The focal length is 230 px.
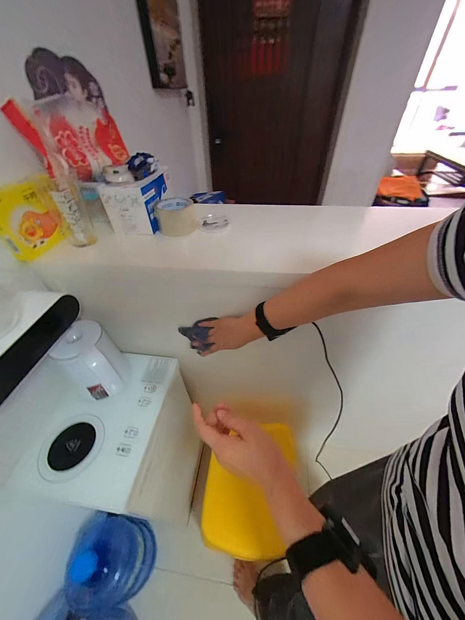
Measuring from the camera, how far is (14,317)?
0.371 m

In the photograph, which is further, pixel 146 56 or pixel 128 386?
pixel 146 56

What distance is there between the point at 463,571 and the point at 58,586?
176.6 centimetres

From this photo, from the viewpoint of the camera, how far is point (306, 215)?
67.0 centimetres

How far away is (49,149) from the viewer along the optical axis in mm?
475

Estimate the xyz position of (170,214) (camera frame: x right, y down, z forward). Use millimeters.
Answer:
(-142, -221, 524)

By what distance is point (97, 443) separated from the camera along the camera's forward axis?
0.479 m

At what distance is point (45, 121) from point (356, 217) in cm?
77.7

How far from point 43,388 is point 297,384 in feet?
2.321

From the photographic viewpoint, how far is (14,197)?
0.426 m

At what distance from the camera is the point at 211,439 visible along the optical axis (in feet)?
0.932

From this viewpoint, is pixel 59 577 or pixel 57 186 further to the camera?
pixel 59 577

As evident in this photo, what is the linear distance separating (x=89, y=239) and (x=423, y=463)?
691 millimetres

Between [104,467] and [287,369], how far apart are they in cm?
57.5

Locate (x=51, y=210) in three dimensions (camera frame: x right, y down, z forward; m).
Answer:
(-0.379, -0.208, 0.477)

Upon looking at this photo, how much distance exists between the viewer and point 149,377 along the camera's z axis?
59.1 cm

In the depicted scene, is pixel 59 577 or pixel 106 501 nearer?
pixel 106 501

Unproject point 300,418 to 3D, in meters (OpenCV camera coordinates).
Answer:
(0.232, 0.373, 0.779)

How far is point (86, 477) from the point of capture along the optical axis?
434 millimetres

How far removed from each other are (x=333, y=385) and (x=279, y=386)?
178 millimetres

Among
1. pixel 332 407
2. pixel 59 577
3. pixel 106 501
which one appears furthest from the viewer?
pixel 59 577

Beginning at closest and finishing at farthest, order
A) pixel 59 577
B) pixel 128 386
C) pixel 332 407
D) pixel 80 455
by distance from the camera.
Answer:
pixel 80 455
pixel 128 386
pixel 332 407
pixel 59 577

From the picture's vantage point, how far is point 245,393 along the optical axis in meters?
0.797
